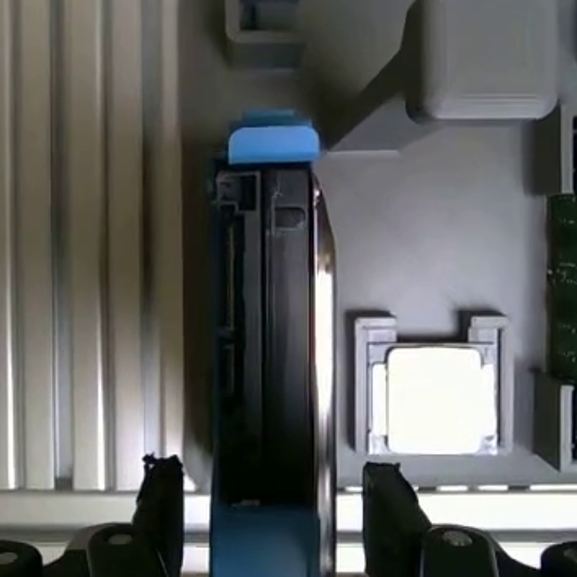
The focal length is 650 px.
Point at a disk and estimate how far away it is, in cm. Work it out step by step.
Pixel: (272, 362)
Opposite edges: (214, 366), (335, 366)
Size in the image = 335 - 214 = 121 px
Real size: about 2.4 cm
Depth = focal length * real size / size in the image = 650 * 2.4 / 121 = 12.9 cm
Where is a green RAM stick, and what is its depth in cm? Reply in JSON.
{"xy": [568, 268], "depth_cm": 25.8}
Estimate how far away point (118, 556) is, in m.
0.093
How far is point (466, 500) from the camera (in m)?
0.280
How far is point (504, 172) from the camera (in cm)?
26.8
